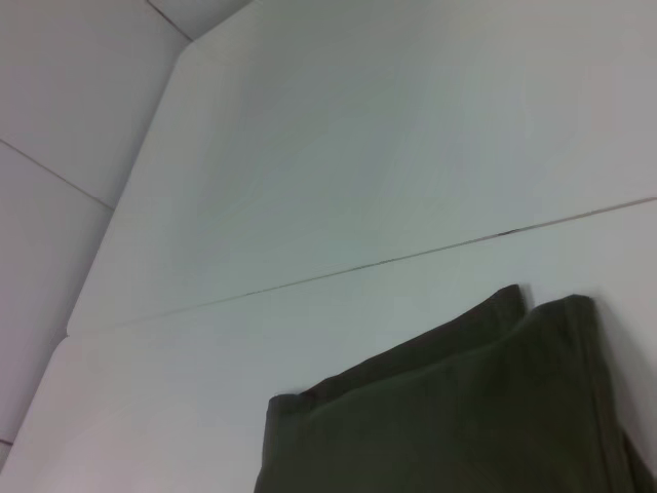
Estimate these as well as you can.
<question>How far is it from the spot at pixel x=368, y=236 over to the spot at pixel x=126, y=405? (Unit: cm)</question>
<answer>About 34.8 cm apart.</answer>
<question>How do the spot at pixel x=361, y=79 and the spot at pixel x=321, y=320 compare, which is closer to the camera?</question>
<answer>The closer one is the spot at pixel x=321, y=320.</answer>
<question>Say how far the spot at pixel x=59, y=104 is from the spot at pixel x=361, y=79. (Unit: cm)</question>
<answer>I'd say 55.4 cm.</answer>
